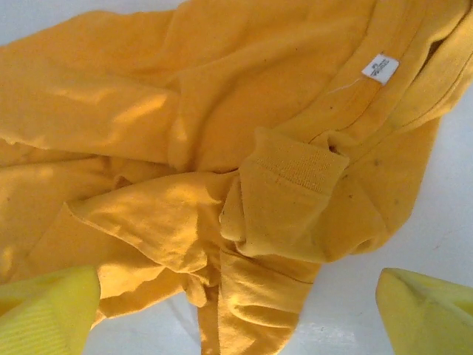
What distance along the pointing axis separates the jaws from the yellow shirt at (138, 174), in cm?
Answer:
Around 13.5 centimeters forward.
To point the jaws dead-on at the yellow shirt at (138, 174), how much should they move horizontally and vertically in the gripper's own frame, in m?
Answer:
Move the gripper 0.078 meters left and 0.028 meters down.
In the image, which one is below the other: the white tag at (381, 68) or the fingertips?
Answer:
In the image, the fingertips are below the white tag at (381, 68).
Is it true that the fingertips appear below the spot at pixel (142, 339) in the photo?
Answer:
No.
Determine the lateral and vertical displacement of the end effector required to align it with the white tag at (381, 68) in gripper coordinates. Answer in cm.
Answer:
The in-plane displacement from the gripper axis to the white tag at (381, 68) amounts to 8.6 centimeters right and 5.3 centimeters up.
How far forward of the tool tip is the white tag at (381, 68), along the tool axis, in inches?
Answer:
About 4.6 inches, forward only.
